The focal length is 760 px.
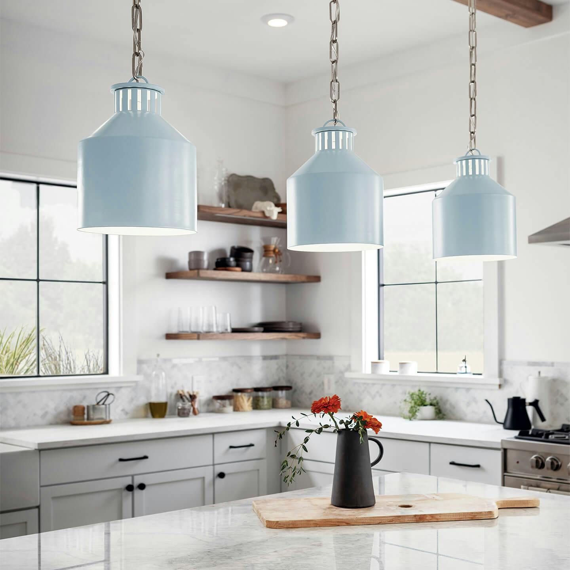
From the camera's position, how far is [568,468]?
3.35 metres

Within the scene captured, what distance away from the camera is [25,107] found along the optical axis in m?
4.19

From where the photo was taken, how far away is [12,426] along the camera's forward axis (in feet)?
13.3

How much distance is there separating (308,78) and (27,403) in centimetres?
286

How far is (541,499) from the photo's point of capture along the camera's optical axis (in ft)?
8.06

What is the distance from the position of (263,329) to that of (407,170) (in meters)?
1.43

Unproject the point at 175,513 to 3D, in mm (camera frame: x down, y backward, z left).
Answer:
(682, -2268, 328)

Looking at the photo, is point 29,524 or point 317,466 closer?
point 29,524

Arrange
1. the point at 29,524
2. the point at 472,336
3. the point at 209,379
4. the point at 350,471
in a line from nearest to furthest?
the point at 350,471
the point at 29,524
the point at 209,379
the point at 472,336

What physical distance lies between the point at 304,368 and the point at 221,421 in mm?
1133

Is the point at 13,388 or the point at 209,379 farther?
the point at 209,379

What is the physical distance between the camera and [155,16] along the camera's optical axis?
13.8ft

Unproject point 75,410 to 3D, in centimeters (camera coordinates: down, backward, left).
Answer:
(69, -421, 116)

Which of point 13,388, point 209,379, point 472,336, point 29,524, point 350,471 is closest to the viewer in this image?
point 350,471

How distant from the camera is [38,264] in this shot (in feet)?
14.3

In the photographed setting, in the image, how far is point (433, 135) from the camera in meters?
4.63

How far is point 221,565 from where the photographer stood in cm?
175

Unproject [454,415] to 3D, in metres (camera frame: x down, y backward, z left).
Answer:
(0.77, -4.46, -0.99)

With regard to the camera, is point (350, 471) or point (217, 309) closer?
point (350, 471)

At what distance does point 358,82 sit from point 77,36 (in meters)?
1.80

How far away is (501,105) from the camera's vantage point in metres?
4.28

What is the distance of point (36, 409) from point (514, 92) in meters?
3.17

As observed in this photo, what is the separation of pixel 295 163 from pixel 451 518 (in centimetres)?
362
